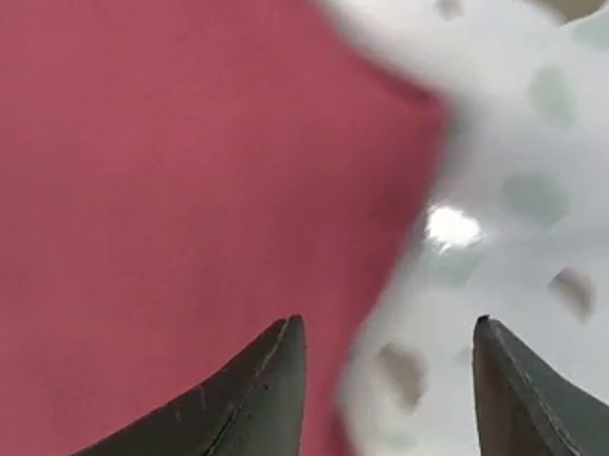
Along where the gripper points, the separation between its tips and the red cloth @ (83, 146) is 8.1 cm.
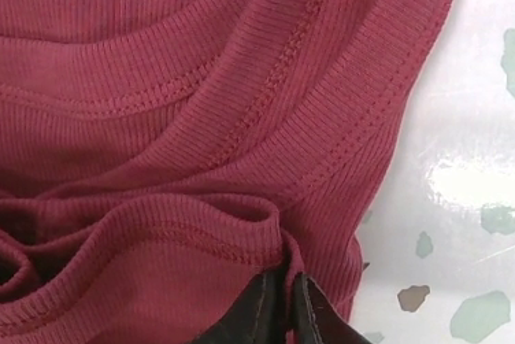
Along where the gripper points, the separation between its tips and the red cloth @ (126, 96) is 3.4 cm.
